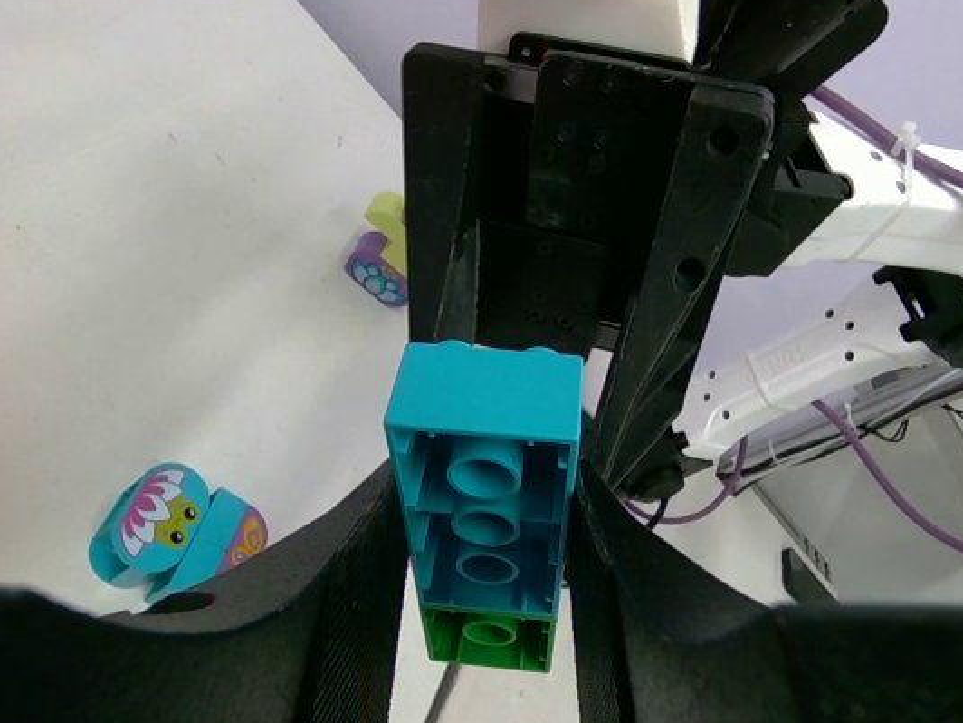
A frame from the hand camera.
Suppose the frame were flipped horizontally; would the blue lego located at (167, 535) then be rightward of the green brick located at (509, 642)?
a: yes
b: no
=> a: yes
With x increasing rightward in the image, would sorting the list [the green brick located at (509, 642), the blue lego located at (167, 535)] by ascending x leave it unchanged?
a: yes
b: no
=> b: no
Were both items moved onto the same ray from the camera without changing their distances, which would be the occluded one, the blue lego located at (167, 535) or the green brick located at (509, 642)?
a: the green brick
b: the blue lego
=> b: the blue lego
